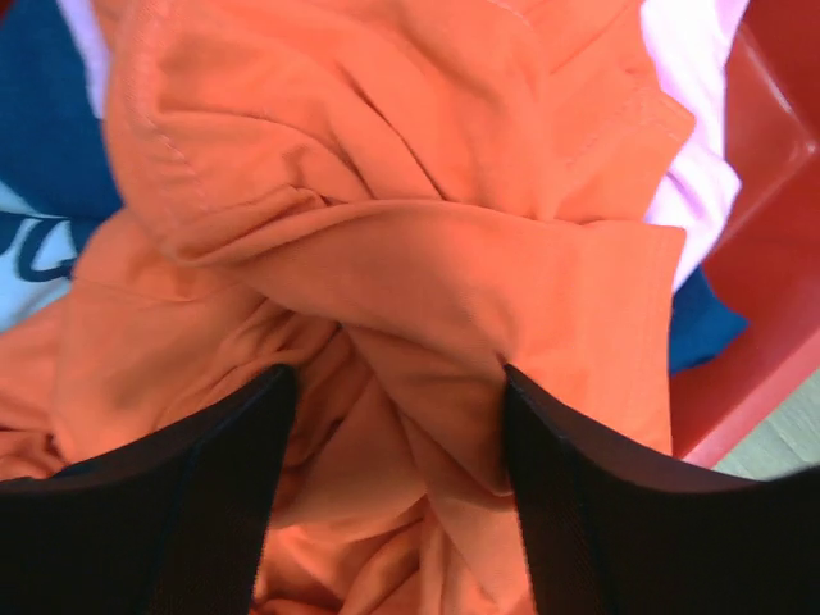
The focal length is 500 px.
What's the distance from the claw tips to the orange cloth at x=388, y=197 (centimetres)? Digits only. 5.3
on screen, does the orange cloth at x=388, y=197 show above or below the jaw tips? above
